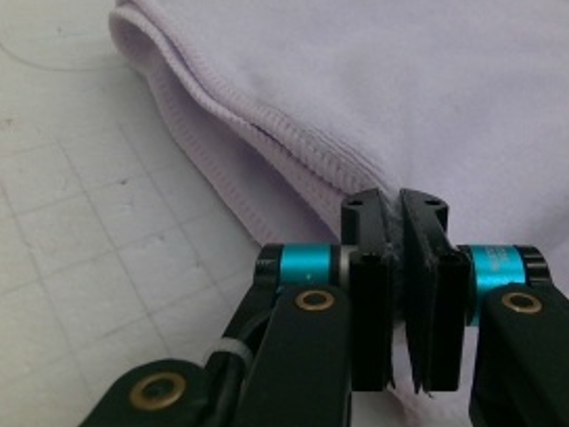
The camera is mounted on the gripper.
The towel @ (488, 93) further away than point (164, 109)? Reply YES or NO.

YES

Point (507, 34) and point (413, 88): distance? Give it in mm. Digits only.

95

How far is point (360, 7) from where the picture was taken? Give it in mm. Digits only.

221

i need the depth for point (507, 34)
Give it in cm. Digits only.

23.7

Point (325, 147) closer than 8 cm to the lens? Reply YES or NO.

NO

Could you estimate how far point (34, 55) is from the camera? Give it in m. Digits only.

0.187

